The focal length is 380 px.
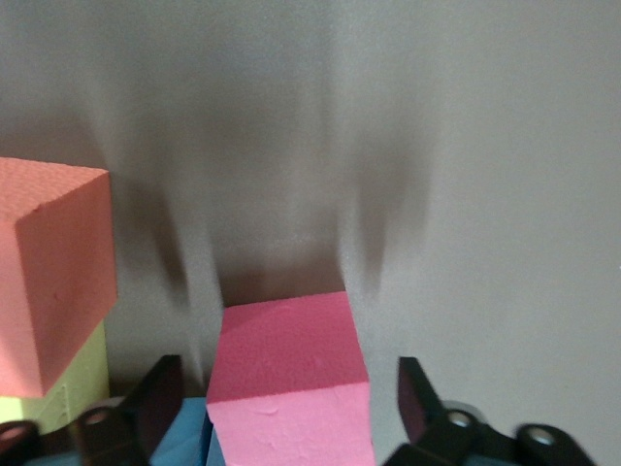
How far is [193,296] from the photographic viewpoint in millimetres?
178

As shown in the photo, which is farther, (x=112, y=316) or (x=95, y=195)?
(x=112, y=316)

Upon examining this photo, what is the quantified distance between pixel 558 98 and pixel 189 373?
0.213 metres

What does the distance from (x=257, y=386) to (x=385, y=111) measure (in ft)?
0.378

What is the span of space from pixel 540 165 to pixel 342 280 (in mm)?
102

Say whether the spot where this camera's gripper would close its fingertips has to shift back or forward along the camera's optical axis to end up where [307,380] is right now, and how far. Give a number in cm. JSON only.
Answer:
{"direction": "back", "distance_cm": 3.5}

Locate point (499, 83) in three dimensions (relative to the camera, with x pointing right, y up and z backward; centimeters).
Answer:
(7.5, 6.2, -15.0)

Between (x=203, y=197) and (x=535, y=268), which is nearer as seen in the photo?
(x=203, y=197)

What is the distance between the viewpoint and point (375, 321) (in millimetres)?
190

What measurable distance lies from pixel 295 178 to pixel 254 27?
0.058 meters

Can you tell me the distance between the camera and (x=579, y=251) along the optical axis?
183 mm

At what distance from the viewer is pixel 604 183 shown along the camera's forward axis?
0.170m

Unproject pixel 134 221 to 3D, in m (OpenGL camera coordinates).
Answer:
(-0.077, 0.007, -0.162)

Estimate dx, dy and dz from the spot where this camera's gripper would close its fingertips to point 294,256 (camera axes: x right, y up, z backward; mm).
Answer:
(2, 53, -9)

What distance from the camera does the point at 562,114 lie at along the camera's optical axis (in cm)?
15.6

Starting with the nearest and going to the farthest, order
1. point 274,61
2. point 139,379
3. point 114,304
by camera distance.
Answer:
point 274,61
point 114,304
point 139,379

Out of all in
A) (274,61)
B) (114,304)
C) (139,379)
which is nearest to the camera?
(274,61)

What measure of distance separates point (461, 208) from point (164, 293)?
5.62 inches

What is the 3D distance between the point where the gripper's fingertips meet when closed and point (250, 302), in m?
0.040

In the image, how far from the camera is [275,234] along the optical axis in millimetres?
168

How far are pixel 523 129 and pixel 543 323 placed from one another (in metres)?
0.106

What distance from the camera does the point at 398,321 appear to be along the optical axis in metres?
0.192

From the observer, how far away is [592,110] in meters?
0.157

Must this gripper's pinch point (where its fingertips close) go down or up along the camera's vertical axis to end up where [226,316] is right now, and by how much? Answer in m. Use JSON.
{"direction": "up", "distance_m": 0.026}

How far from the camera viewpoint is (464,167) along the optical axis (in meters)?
0.162

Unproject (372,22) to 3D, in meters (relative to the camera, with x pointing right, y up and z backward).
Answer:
(0.022, 0.080, -0.139)

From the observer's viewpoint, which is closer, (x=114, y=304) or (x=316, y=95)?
(x=316, y=95)
